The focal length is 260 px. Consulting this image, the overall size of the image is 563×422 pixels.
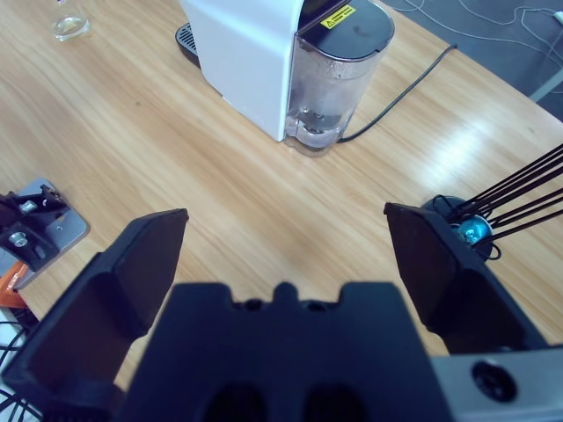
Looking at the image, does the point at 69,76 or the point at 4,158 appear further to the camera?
the point at 69,76

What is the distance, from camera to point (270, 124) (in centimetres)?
38.1

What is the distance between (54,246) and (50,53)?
1.187 feet

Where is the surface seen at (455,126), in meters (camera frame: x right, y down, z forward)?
(0.287, -0.166, 0.446)

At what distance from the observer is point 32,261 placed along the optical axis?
0.988 feet

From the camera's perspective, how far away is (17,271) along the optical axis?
29.6 centimetres

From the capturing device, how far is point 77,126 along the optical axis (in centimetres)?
38.6

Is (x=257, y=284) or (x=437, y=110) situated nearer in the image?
(x=257, y=284)

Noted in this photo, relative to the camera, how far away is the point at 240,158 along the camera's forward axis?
39.2 cm

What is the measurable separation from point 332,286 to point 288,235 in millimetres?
88

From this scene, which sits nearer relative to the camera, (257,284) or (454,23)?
(257,284)

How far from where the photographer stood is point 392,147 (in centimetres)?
42.2

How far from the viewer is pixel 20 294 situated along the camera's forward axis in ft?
0.989

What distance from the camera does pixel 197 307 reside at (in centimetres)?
5.6

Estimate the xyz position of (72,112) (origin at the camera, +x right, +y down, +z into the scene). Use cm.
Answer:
(-33.0, -16.8, 39.3)

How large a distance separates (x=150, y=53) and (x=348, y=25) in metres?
0.363

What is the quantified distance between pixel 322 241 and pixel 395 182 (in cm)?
15.2

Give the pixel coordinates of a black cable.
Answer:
(398, 98)
